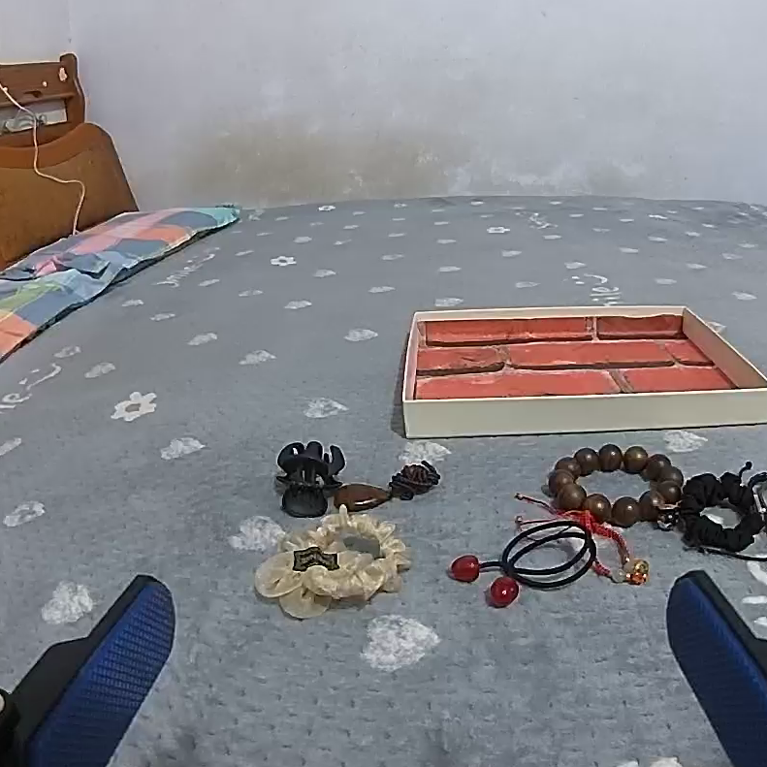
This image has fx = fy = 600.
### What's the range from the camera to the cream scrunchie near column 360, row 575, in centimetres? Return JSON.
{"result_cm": 30.5}

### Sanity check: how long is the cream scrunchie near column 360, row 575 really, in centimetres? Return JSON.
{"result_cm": 8.7}

